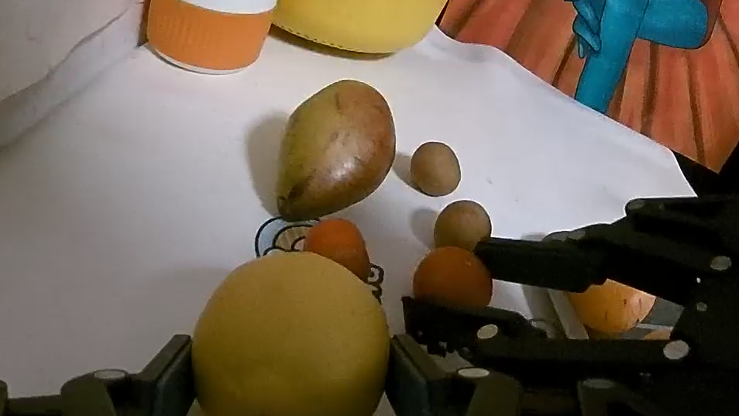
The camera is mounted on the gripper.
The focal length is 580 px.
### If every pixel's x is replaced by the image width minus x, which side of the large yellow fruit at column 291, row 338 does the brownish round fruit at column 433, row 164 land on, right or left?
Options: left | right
left

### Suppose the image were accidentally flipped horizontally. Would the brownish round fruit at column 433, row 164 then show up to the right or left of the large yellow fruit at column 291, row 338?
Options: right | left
left

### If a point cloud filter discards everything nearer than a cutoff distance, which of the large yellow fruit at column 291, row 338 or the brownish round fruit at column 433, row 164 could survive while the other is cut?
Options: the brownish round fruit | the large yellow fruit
the brownish round fruit

